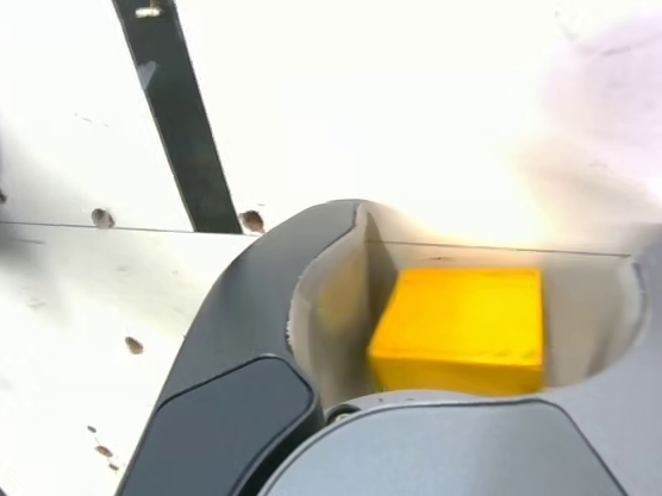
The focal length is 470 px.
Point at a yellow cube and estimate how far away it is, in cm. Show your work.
Pixel: (457, 328)
Edge pixels: (375, 331), (542, 331)
Span in pixels = 542 - 375 = 167 px
Actual span ≈ 4.0 cm
Depth = focal length · actual span / span in pixels = 470 · 4.0 / 167 = 11.3 cm
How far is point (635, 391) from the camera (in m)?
0.062
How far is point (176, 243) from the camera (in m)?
0.168
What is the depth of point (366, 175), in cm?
13.1
